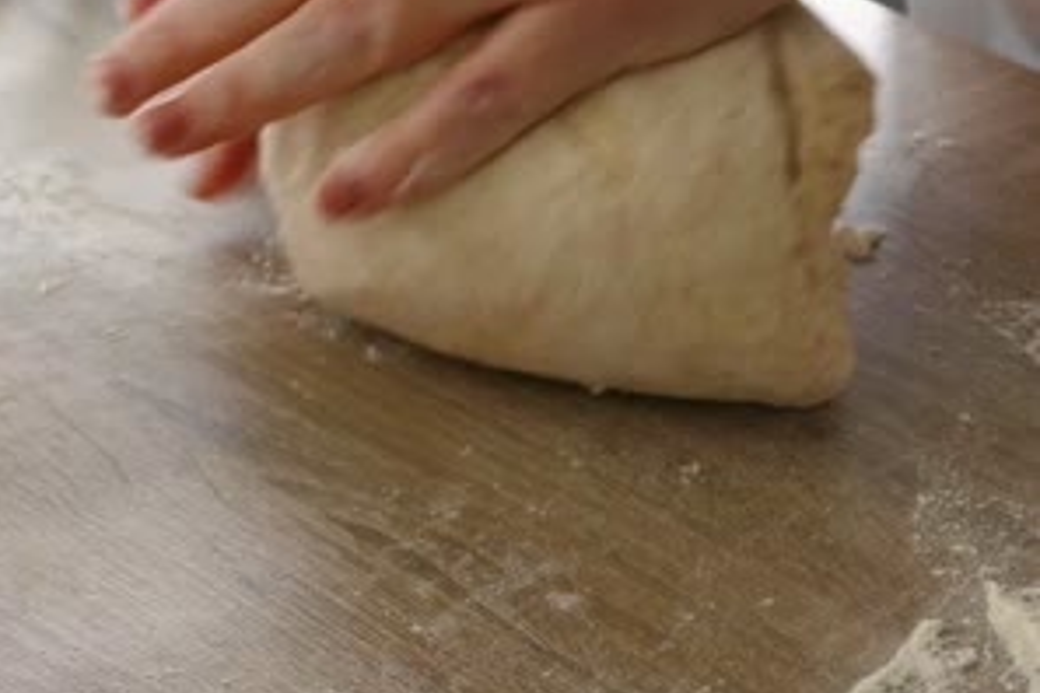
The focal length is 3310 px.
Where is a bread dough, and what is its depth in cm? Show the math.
Location: (614, 225)
Edge pixels: (292, 246), (838, 211)
Apparent size = √((838 - 292)² + (246 - 211)²) = 547 px
Physical size ≈ 14.0 cm
Depth = focal length × physical size / apparent size = 3310 × 14.0 / 547 = 84.7 cm
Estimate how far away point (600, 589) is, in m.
0.81
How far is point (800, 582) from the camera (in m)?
0.81
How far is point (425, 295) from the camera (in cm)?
86.8
